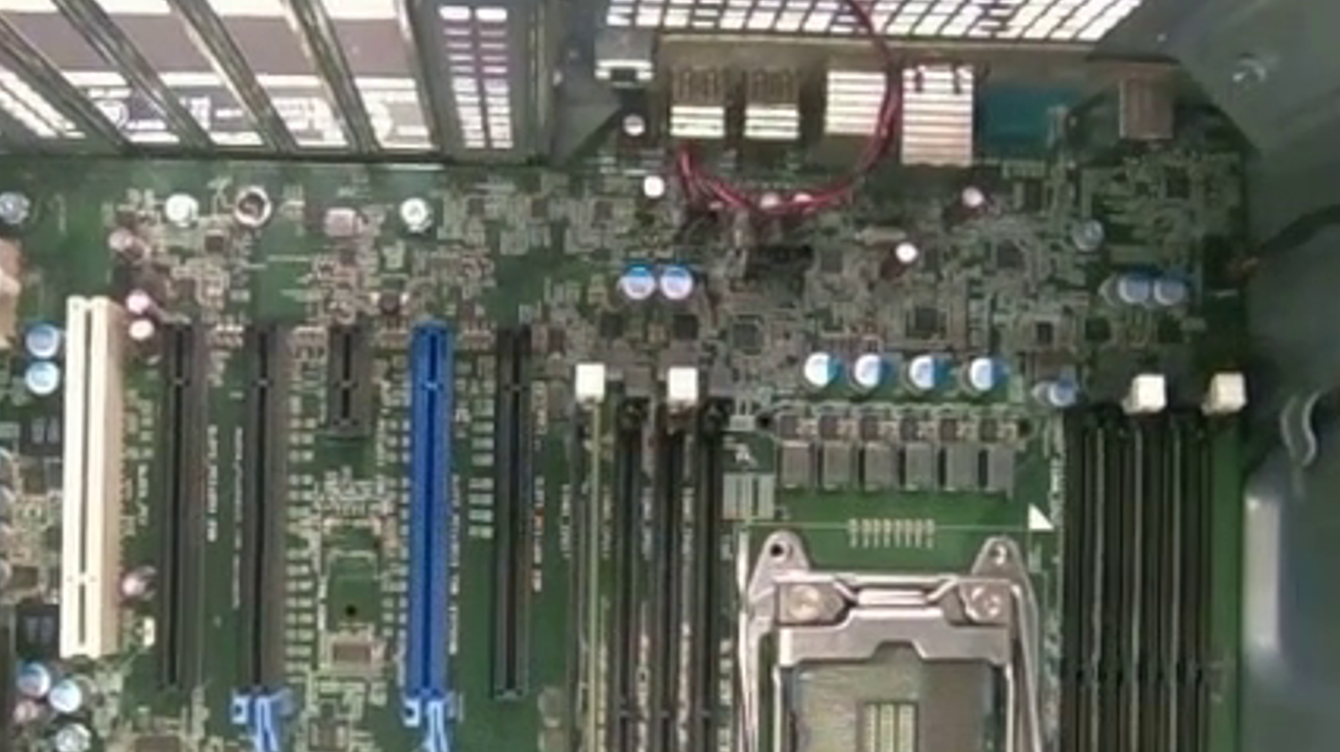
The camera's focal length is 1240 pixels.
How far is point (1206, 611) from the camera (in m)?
0.316
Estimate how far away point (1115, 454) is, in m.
0.314
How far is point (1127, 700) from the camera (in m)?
0.314
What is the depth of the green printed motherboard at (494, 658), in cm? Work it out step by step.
True span ~ 30.5 cm
Edge pixels: (25, 668), (1232, 643)
Apparent span = sqrt((1232 - 25)**2 + (668 - 643)**2) = 1207 px
Depth = focal length * true span / apparent span = 1240 * 30.5 / 1207 = 31.3 cm
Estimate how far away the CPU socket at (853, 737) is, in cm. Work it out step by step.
True span ~ 7.7 cm
Edge pixels: (740, 737), (1039, 737)
Apparent span = 1039 - 740 = 299 px
Depth = focal length * true span / apparent span = 1240 * 7.7 / 299 = 31.9 cm
